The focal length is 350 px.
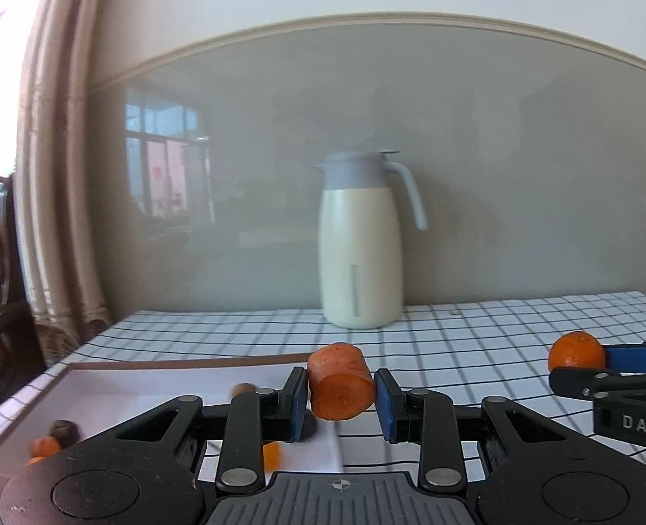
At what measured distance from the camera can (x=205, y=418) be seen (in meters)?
0.090

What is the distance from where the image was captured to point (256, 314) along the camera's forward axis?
2.126ft

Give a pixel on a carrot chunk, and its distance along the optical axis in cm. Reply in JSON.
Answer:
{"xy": [341, 381], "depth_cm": 12.5}

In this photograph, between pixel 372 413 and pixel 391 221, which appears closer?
pixel 372 413

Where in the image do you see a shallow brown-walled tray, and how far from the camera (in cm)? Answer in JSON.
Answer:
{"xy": [193, 366], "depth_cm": 37.0}

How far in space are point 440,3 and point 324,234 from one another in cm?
54.0

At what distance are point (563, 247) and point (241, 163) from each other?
2.193 ft

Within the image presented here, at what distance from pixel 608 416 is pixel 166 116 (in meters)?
0.812

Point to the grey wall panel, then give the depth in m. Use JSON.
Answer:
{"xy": [528, 181], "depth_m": 0.582}

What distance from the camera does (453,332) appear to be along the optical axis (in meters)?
0.503

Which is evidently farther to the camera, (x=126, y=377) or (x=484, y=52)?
(x=484, y=52)

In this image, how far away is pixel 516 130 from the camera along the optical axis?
1.857 ft

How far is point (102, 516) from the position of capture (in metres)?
0.039

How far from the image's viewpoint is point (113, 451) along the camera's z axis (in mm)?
60

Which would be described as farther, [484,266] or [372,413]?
[484,266]

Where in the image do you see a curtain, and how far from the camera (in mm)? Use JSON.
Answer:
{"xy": [58, 158], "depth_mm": 592}

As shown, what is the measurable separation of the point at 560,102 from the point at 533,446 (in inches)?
29.34

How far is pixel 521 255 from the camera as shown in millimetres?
609

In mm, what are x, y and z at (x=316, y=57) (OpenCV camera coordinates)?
(-18, -398, 592)

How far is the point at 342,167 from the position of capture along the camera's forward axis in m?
0.518

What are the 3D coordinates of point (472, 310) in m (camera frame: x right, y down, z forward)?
(0.267, 0.083, 0.579)
